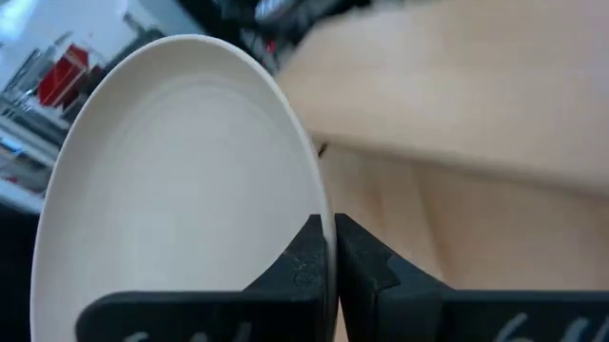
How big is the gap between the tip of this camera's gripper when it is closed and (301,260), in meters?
0.039

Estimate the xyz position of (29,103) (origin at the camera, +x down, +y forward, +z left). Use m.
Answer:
(-0.610, 2.734, 2.421)

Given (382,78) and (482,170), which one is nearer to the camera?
(482,170)

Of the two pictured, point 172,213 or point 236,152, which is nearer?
point 236,152

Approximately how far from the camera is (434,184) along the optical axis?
1.181 ft

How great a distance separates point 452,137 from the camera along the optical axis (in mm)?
206

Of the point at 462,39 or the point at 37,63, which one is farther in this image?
the point at 37,63

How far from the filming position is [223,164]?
15.6 centimetres

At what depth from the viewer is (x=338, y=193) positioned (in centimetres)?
44.8

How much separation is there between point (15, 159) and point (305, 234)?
3.711 metres

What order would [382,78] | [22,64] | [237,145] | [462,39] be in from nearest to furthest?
[237,145], [462,39], [382,78], [22,64]

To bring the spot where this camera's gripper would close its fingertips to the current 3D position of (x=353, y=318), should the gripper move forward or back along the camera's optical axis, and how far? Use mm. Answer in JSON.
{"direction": "back", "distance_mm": 31}

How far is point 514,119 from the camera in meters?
0.183

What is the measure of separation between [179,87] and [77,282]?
0.430 feet

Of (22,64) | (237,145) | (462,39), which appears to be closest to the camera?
(237,145)

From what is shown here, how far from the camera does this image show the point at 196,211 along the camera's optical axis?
163 mm

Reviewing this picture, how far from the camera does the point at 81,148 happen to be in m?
0.191

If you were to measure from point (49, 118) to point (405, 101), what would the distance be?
139.78 inches

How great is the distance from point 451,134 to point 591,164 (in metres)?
0.075

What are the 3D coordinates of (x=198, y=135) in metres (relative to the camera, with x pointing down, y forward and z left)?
(-0.019, 0.164, 0.055)

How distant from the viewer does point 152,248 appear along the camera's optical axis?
0.173m

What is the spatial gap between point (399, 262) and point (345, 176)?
39.2cm

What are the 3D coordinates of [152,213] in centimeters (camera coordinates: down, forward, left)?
(2.4, 17.7, 8.6)

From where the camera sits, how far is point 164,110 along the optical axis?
173mm

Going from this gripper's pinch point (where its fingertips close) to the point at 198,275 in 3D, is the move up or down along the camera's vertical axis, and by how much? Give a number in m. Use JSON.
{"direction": "down", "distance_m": 0.034}

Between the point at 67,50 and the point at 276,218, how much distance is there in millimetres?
3549

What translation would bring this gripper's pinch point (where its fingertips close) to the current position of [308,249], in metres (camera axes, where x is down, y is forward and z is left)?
(0.001, -0.032, 0.009)
